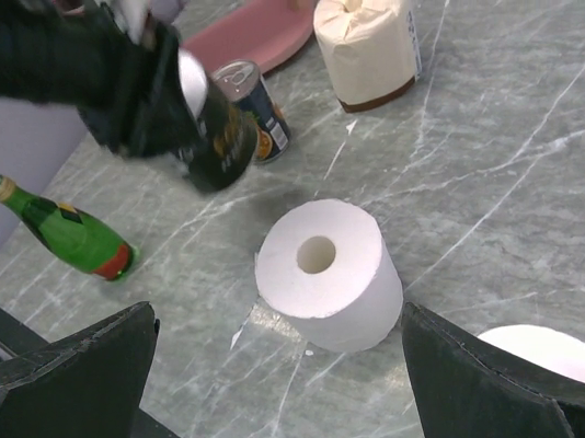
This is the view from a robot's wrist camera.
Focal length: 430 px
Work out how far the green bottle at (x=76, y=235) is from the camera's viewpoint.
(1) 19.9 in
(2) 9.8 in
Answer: 1
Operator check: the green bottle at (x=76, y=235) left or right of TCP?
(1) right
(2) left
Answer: 2
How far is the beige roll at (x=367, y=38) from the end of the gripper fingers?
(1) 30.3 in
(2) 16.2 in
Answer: 2
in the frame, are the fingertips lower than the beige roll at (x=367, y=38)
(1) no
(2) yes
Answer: 2
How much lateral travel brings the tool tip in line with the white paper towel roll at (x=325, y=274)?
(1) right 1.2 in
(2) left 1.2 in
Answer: 1
